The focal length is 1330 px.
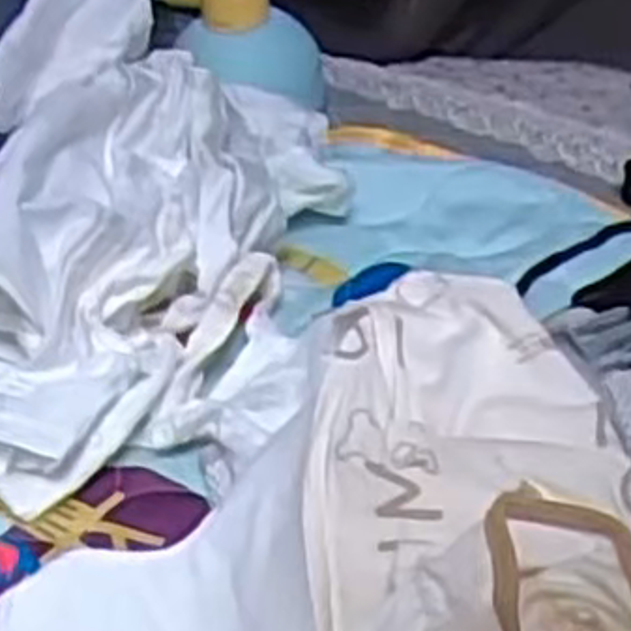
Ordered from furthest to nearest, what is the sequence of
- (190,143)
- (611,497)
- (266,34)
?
1. (266,34)
2. (190,143)
3. (611,497)

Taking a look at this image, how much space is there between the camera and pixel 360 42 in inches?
35.52

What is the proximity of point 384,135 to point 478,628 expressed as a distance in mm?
401

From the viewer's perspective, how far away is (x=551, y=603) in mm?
435

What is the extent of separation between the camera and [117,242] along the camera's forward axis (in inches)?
23.88

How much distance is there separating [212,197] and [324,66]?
25.9 cm

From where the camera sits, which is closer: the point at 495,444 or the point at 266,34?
the point at 495,444

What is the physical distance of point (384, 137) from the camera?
2.550 feet

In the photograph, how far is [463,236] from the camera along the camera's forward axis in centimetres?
73.0

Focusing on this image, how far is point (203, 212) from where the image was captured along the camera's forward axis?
2.083 ft

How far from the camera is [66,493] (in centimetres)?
57.2

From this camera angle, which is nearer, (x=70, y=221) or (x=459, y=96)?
(x=70, y=221)

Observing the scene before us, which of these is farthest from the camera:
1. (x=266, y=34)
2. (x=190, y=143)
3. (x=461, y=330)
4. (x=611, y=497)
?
(x=266, y=34)

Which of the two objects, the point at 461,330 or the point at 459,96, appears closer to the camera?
the point at 461,330

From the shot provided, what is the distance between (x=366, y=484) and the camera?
47.5cm

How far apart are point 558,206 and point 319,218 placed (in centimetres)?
13.2

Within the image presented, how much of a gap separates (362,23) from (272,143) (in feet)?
0.67

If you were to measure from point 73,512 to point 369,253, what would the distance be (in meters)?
0.24

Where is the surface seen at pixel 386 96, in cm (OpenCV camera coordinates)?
(4.5, -13.9, 87.0)

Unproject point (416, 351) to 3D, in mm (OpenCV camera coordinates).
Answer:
(41, 15, 553)

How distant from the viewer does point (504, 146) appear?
80.8 cm

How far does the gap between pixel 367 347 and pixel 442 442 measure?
0.05 meters

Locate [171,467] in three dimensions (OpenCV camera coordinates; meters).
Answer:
(-0.066, 0.069, 0.600)
